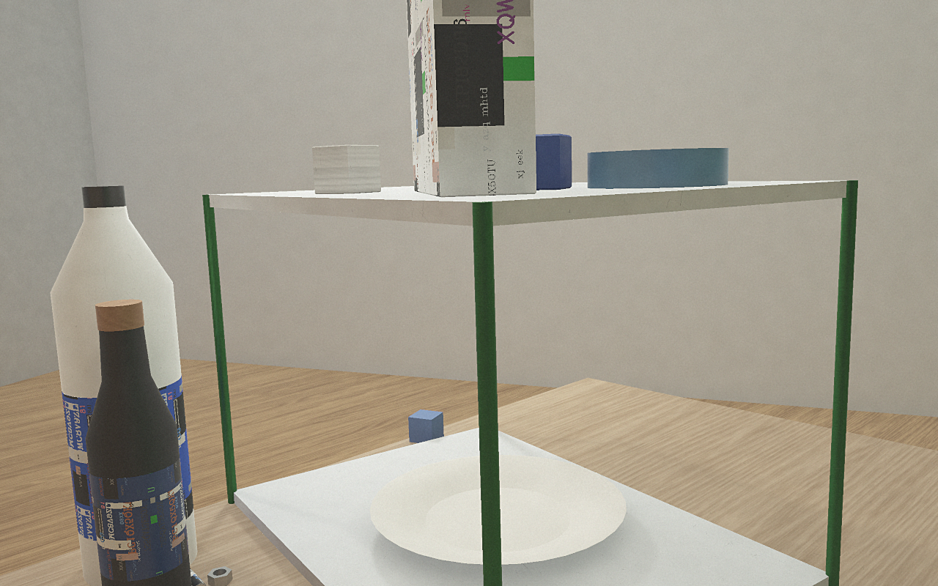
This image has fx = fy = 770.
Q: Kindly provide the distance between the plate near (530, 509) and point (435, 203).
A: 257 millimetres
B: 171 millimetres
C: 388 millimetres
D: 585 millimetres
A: C
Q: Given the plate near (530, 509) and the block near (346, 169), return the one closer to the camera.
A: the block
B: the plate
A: A
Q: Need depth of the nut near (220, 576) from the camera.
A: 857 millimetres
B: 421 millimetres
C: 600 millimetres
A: C
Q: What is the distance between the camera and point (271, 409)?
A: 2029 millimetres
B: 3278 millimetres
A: B
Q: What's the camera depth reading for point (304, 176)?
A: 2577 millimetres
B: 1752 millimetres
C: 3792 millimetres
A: C
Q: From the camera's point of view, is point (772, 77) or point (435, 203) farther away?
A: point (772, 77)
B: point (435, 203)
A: A
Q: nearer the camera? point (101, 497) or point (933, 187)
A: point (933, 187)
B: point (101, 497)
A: B
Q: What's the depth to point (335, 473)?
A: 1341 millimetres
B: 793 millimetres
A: B
